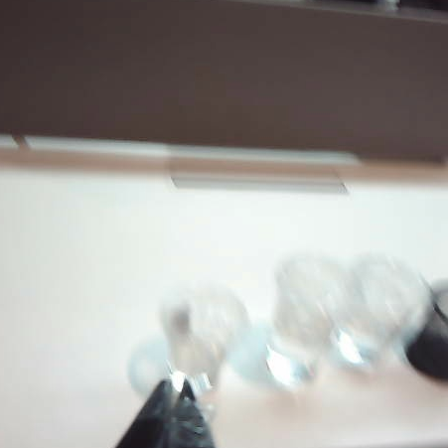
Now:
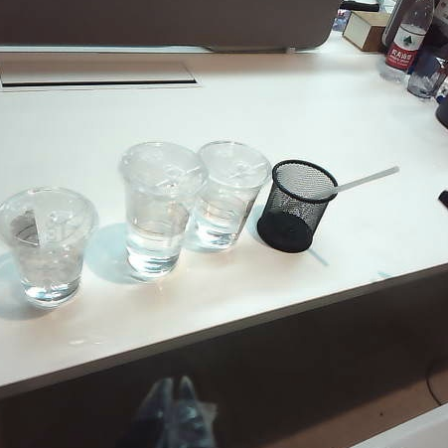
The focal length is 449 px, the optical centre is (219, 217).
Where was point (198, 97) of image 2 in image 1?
[348, 205]
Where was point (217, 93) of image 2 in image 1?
[366, 201]
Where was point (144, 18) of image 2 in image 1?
[302, 129]
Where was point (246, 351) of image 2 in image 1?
out of view
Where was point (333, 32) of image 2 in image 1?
out of view
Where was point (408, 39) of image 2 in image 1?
out of view
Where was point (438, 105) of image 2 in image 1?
out of view
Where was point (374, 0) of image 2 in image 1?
out of view
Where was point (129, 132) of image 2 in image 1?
[277, 232]
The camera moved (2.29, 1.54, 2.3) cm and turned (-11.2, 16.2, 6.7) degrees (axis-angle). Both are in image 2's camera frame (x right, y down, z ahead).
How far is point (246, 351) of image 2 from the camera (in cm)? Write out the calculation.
Match in image 1: out of view, so can't triangulate
Depth ~ 133.7 cm
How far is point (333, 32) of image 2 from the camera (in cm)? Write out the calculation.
Match in image 1: out of view, so can't triangulate
Depth ~ 137.1 cm
